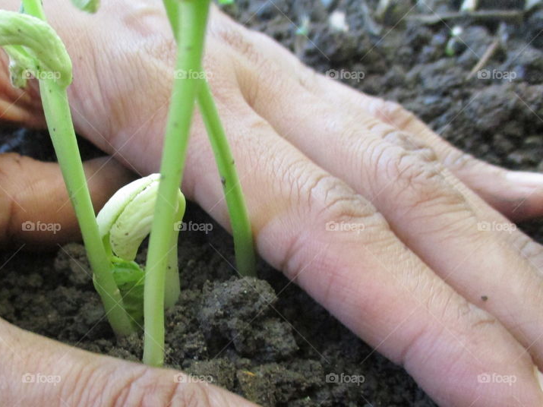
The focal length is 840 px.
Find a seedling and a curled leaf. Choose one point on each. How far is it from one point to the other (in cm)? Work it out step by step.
Seedling: pixel (129, 238), depth: about 17.5 cm
Curled leaf: pixel (18, 45), depth: about 15.2 cm
Offset in the image plane: about 3.8 cm
Depth offset = 17.5 - 15.2 = 2.3 cm
Total distance = sqrt(offset in the image plane^2 + depth offset^2) = sqrt(3.8^2 + 2.3^2) = 4.4 cm
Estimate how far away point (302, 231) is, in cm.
19.7
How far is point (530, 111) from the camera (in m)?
0.252
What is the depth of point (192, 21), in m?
0.125
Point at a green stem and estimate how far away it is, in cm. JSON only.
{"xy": [83, 200], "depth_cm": 16.8}
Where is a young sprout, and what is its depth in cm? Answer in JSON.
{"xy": [53, 86], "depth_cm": 15.9}
